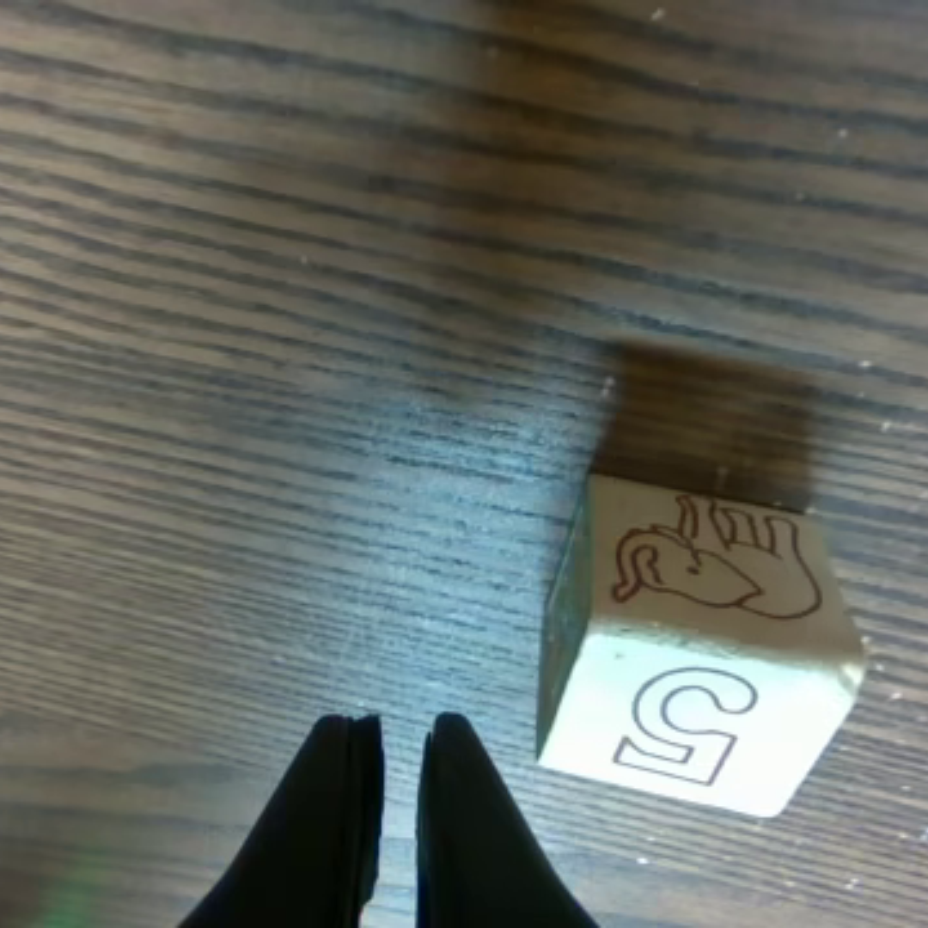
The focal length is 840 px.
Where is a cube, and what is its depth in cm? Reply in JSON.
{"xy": [705, 658], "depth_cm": 9.1}
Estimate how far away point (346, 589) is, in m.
0.138
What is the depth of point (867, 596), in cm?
11.8
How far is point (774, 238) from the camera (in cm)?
9.5
